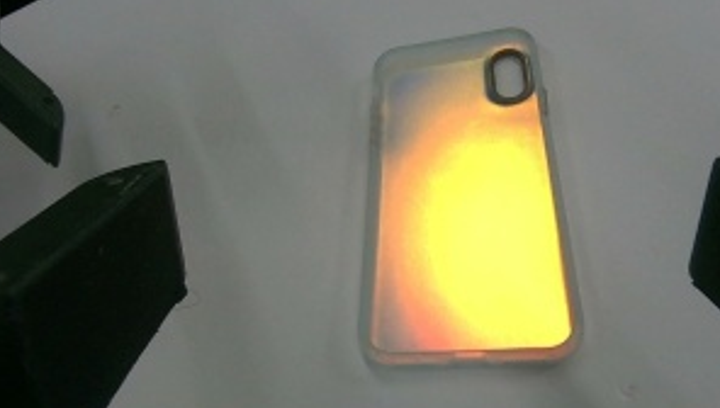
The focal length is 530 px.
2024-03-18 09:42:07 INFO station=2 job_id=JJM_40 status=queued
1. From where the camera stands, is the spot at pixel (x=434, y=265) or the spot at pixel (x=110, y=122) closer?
Of the spot at pixel (x=434, y=265) and the spot at pixel (x=110, y=122), nearest the camera position is the spot at pixel (x=434, y=265).
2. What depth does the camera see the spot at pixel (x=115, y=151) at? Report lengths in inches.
In this image, the depth of the spot at pixel (x=115, y=151) is roughly 10.8 inches.
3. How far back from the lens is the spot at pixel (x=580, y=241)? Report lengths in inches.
The camera is separated from the spot at pixel (x=580, y=241) by 7.2 inches.
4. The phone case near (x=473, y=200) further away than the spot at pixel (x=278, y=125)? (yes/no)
No
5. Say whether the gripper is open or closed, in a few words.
The gripper is open.
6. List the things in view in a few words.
phone case, pale surface, dark gripper fingers
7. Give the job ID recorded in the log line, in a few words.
JJM_40
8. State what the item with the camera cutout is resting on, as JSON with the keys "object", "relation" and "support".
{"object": "phone case", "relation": "on", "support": "pale grey surface"}
